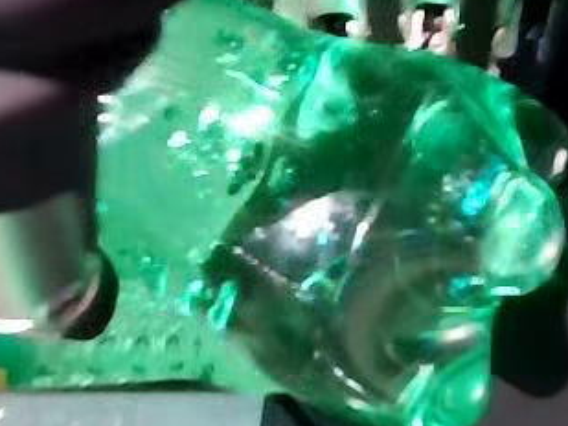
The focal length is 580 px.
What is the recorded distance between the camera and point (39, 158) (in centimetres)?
6.6

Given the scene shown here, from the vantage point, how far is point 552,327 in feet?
0.433

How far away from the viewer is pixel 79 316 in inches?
3.79

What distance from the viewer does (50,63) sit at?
5.7cm

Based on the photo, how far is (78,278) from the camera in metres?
0.090

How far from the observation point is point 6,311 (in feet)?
0.293

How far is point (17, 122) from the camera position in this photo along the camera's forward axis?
6.1 centimetres

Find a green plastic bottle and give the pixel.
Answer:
[357,224]
